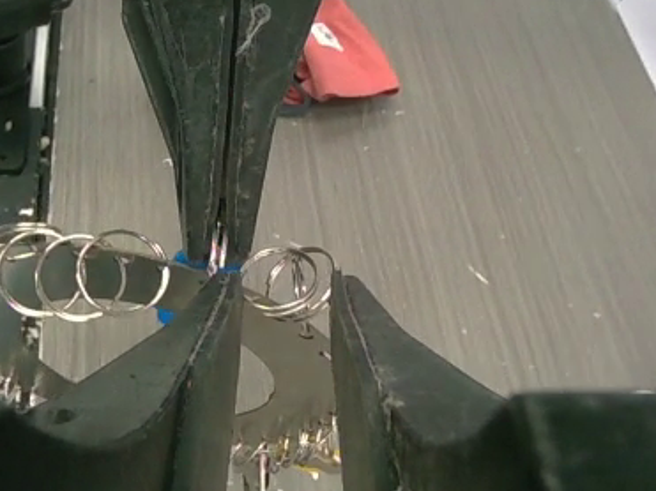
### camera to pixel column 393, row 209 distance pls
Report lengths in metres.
Approximately 0.645 metres.

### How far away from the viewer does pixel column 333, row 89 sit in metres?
It's roughly 0.624 metres from the lens.

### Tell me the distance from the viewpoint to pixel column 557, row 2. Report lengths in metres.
The depth is 0.897 metres.

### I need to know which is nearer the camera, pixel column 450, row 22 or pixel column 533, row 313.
That's pixel column 533, row 313.

